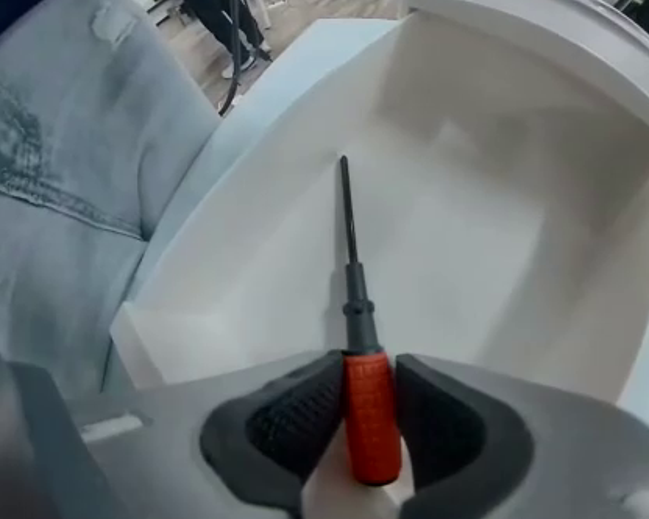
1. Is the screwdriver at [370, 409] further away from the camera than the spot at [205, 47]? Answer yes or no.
No.
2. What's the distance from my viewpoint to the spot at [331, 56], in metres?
0.206
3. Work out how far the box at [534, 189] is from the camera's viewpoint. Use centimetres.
10.4
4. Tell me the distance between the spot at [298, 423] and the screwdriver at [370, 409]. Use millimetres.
39
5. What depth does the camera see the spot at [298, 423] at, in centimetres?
8.0
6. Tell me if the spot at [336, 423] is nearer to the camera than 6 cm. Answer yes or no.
No.
